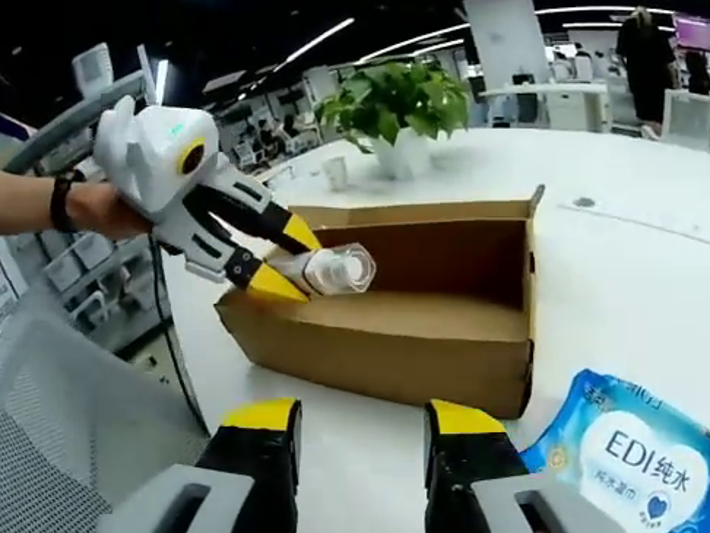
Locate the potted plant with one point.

(x=390, y=111)

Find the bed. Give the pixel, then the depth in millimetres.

not in the image

